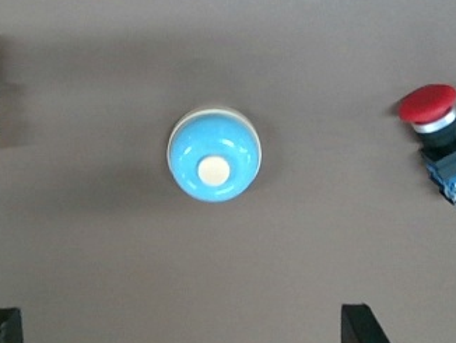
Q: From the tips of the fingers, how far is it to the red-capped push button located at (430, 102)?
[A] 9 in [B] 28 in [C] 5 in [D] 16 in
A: A
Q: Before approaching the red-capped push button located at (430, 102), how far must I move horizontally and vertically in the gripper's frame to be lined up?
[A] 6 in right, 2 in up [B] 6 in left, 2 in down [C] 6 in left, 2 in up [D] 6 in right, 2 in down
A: A
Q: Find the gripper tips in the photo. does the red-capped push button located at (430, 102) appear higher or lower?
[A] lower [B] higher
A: B
